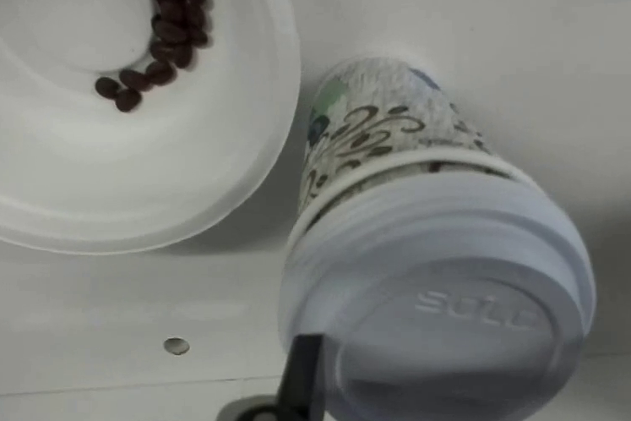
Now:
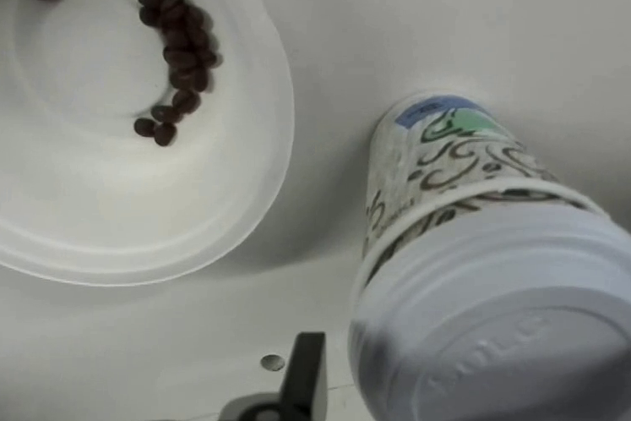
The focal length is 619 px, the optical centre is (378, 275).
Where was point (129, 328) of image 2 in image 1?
[27, 287]
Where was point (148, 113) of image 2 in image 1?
[114, 75]
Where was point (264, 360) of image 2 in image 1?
[168, 343]
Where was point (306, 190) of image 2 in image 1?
[258, 186]
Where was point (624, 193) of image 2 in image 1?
hidden
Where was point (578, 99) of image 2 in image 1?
[524, 159]
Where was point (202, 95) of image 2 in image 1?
[180, 71]
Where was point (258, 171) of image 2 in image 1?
[235, 167]
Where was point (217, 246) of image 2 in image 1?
[174, 231]
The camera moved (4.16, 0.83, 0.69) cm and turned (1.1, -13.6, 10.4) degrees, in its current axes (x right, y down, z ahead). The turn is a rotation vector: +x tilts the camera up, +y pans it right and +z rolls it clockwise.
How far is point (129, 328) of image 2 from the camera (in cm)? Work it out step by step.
Same point in image 1: (27, 287)
Lens distortion: small
With the camera's turn undone = (27, 287) rotated by (-1.1, 13.6, -10.4) degrees = (208, 342)
Shift in x = 208 - 129 = 79 px
Pixels from centre = 208 - 378 = -170 px
Depth = (focal length * move right - pixels from centre * move ahead) / shift = (619 * 4.16 - (-170) * 0.69) / 79 = (2575.04 - (-117.3)) / 79 = 2692.34 / 79 = 34.1 cm
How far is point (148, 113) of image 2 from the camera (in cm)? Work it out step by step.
Same point in image 1: (114, 75)
Lens distortion: small
With the camera's turn undone = (114, 75) rotated by (-1.1, 13.6, -10.4) degrees = (247, 136)
Shift in x = 247 - 148 = 99 px
Pixels from centre = 247 - 378 = -131 px
Depth = (focal length * move right - pixels from centre * move ahead) / shift = (619 * 4.16 - (-131) * 0.69) / 99 = (2575.04 - (-90.39)) / 99 = 2665.43 / 99 = 26.9 cm
